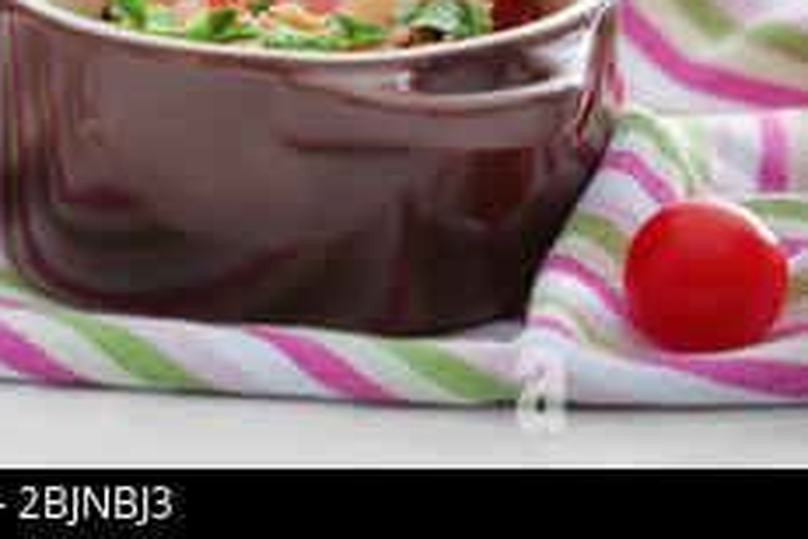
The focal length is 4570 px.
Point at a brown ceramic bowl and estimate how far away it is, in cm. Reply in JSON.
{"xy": [278, 127], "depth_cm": 78.5}
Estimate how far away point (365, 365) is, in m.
0.78
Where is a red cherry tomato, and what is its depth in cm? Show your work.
Pixel: (704, 278)
Edge pixels: (624, 267), (785, 285)
Size in the image = sqrt((785 - 624)^2 + (285 - 267)^2) = 162 px
Actual size: about 2.8 cm
Depth = focal length * actual size / size in the image = 4570 * 2.8 / 162 = 79.0 cm
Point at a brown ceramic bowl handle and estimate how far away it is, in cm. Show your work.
Pixel: (477, 106)
Edge pixels: (323, 89), (582, 103)
Size in the image = sqrt((582 - 323)^2 + (103 - 89)^2) = 259 px
Actual size: about 4.4 cm
Depth = focal length * actual size / size in the image = 4570 * 4.4 / 259 = 77.6 cm
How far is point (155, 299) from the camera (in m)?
0.81
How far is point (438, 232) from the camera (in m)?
0.79
